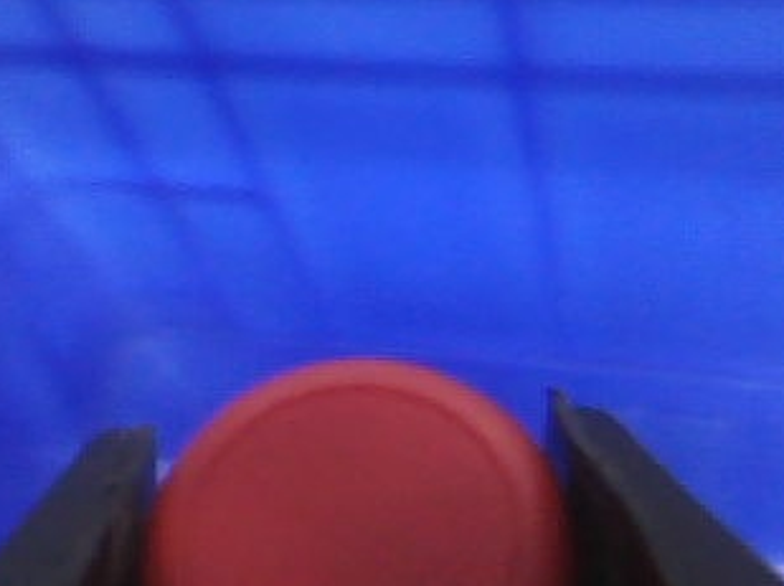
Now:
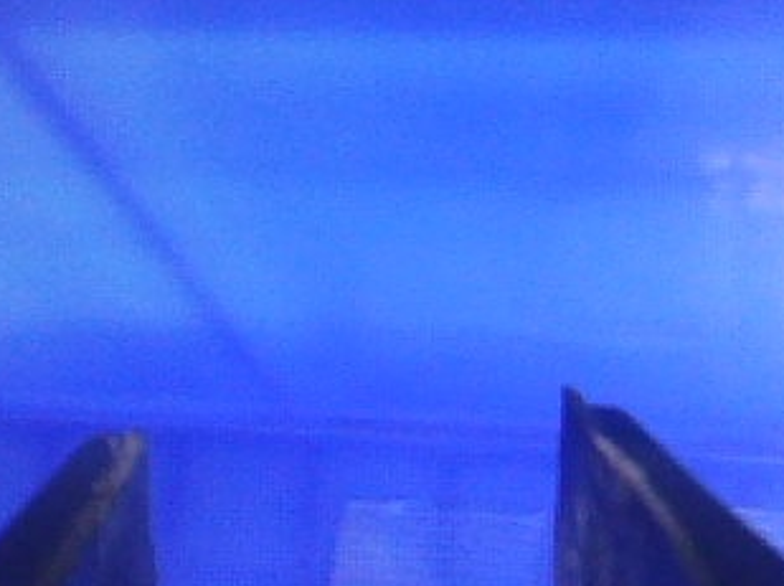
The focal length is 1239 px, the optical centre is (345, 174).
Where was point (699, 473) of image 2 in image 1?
on the gripper
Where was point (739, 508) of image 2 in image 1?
on the gripper
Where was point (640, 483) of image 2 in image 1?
on the gripper
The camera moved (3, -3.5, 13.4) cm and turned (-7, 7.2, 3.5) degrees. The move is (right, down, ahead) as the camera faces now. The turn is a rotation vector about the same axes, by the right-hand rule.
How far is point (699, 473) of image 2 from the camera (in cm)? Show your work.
In image 1: it moves with the camera, so can't triangulate
Depth ≈ 9.9 cm
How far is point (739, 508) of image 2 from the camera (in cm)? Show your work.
In image 1: it moves with the camera, so can't triangulate
Depth ≈ 9.3 cm
